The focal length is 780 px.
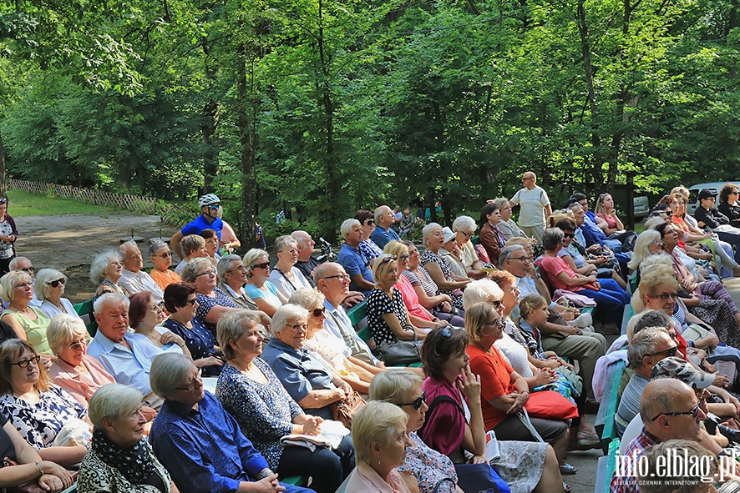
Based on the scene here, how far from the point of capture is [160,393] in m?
3.71

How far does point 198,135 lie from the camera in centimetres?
2842

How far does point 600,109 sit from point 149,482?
15436mm

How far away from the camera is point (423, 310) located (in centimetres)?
685

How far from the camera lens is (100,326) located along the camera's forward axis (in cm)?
497

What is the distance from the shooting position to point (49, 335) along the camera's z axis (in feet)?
15.1

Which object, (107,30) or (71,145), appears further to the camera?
(71,145)

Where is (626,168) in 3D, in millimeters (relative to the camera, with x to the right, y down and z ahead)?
(5765, -1743, 17588)

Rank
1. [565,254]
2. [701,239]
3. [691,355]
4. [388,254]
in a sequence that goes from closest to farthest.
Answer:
[691,355] → [388,254] → [565,254] → [701,239]

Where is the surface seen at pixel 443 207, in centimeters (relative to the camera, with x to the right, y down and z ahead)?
(162, -87, 1739)

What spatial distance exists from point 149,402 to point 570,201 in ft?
28.0

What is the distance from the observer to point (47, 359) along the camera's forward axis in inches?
182

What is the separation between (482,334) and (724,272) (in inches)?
329

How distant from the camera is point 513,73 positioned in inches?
689

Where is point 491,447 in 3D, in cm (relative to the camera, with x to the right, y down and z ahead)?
(68, 112, 437)

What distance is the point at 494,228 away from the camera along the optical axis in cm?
973

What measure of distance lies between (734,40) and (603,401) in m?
20.1

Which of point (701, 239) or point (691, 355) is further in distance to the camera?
point (701, 239)

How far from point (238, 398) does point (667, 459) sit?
222cm

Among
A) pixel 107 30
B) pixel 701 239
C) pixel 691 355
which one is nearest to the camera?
pixel 691 355

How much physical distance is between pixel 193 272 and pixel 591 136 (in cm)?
1313

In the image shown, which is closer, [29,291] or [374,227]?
[29,291]

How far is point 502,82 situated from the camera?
17155 millimetres
